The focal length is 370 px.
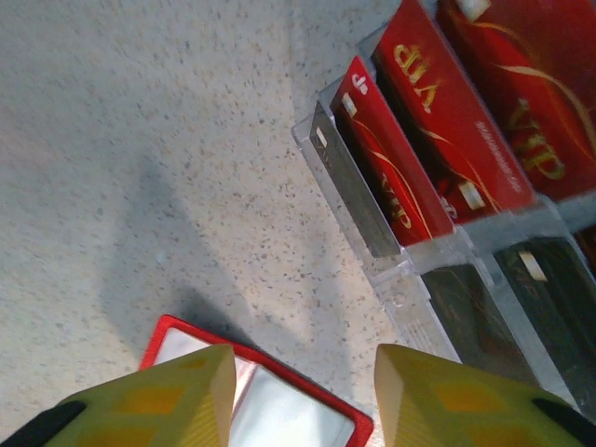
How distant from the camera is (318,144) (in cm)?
22.2

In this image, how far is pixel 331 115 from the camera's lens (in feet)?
0.63

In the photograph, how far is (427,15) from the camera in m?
0.12

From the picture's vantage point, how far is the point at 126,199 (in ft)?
0.90

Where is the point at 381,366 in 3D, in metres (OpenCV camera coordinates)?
(0.019, 0.033, 0.085)

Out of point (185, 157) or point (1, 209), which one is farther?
point (1, 209)

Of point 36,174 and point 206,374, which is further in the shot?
point 36,174

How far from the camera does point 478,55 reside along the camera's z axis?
0.12 metres

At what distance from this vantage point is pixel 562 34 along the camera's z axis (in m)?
0.11

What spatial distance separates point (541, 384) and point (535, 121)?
0.335 feet

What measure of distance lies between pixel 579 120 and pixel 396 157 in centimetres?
6.6

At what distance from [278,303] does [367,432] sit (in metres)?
0.10

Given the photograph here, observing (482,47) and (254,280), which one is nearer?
(482,47)

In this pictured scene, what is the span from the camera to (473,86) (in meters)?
0.12

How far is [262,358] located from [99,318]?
14.1 cm

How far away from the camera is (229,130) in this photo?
24.9cm

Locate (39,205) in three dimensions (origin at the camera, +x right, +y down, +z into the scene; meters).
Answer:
(-0.216, -0.018, 0.300)

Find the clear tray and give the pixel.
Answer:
(410, 269)
